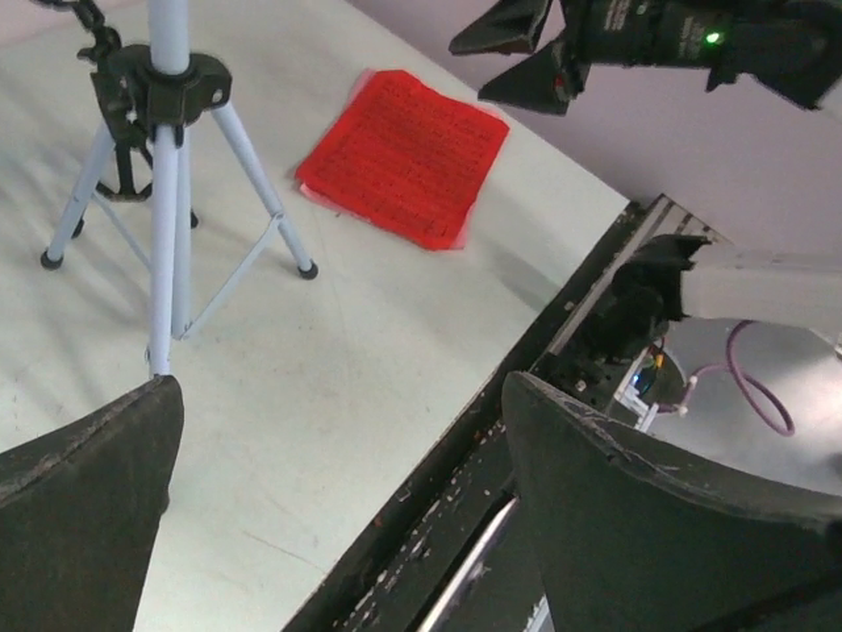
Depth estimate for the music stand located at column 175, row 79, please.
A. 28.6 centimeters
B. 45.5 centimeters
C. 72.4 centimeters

A. 28.6 centimeters

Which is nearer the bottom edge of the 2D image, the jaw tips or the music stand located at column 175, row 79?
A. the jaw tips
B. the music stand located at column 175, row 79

A. the jaw tips

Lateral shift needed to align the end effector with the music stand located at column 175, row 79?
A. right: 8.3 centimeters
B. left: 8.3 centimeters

B. left: 8.3 centimeters

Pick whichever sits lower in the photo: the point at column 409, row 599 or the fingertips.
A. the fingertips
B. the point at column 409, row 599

B. the point at column 409, row 599

